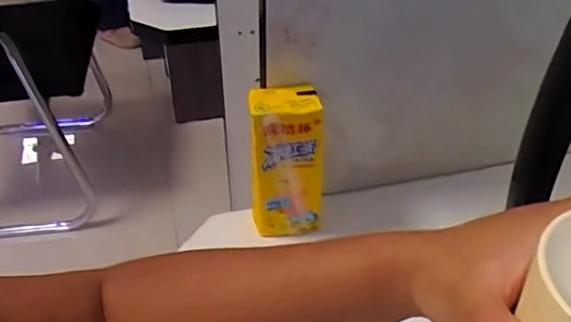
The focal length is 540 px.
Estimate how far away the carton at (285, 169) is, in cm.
44.7
